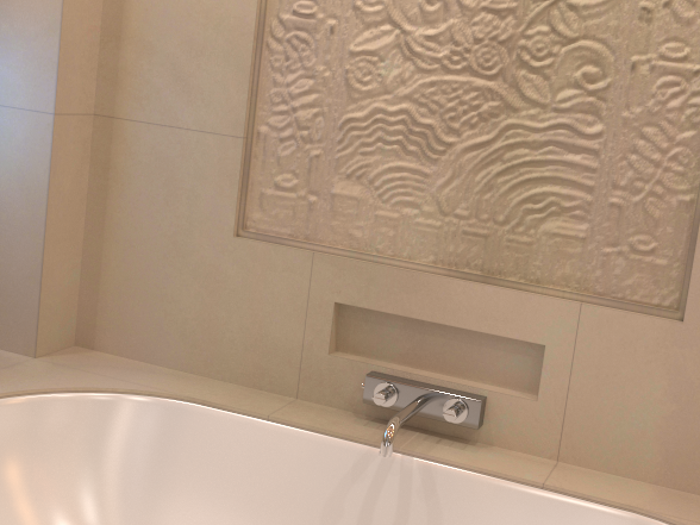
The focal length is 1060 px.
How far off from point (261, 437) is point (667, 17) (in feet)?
4.19

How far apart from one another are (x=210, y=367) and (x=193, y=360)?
0.16ft

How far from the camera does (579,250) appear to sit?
7.46 ft

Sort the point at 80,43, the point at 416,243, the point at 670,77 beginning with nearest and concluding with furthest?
the point at 670,77, the point at 416,243, the point at 80,43

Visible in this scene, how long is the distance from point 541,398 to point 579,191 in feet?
1.53

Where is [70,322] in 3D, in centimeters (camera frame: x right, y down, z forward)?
(-71, 15, 276)

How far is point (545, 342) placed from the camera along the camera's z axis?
7.56 ft

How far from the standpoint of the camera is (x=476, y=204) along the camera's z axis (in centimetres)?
235

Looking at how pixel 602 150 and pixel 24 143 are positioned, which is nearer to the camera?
pixel 602 150

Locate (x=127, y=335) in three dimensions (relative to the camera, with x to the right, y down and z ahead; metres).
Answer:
(-0.56, 0.18, 2.72)

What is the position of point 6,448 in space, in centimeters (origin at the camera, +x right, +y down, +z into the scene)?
(-75, 41, 239)

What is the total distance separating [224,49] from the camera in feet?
8.26

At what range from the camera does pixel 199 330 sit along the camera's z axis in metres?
2.64

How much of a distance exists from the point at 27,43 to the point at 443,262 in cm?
112

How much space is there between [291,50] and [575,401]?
1.04 m

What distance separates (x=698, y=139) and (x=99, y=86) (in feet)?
4.77

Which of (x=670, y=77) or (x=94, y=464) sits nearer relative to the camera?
(x=670, y=77)

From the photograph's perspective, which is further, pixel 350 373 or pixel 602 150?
pixel 350 373

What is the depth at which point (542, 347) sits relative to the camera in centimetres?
235

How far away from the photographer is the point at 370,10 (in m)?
2.39

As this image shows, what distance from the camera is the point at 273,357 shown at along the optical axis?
2.57m

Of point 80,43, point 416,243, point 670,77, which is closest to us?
point 670,77

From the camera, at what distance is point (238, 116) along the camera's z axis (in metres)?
2.52
